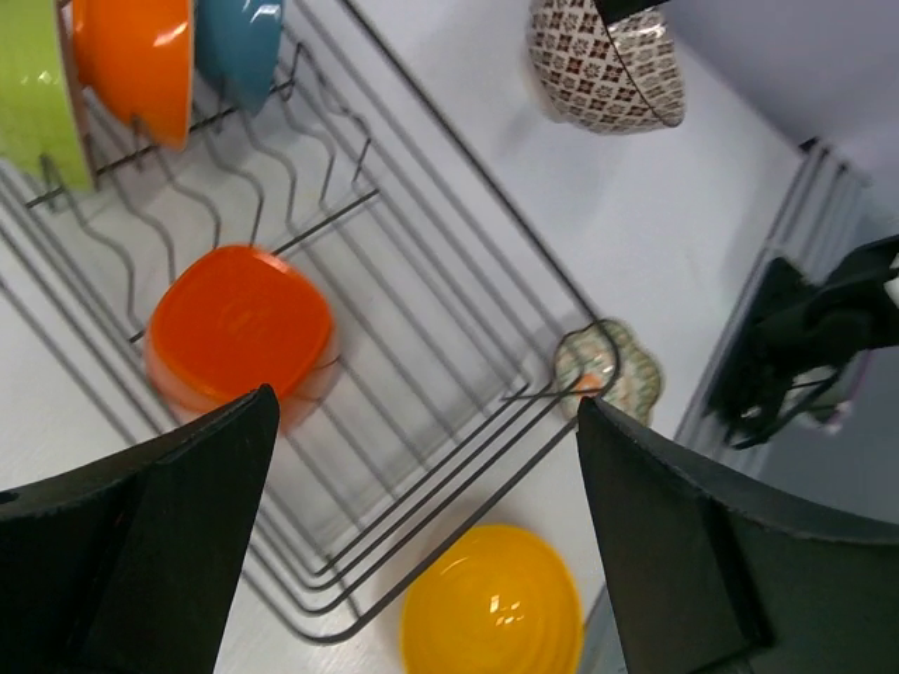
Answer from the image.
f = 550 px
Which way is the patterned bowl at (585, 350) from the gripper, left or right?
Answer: Right
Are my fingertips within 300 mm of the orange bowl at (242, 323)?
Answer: Yes
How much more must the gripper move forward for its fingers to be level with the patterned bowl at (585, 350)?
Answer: 207 mm
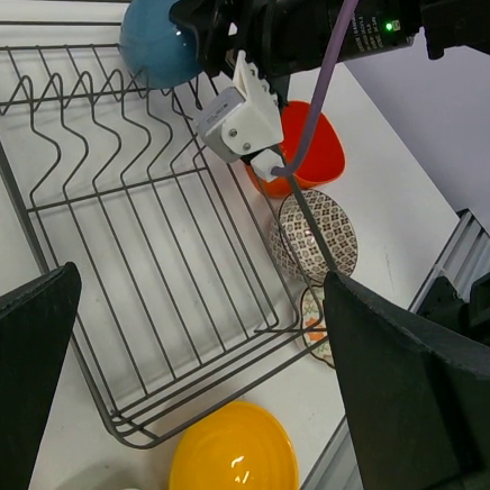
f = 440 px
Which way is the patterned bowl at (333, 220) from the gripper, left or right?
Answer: Right
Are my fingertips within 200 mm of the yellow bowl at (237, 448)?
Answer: No
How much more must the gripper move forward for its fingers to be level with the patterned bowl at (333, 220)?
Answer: 270 mm
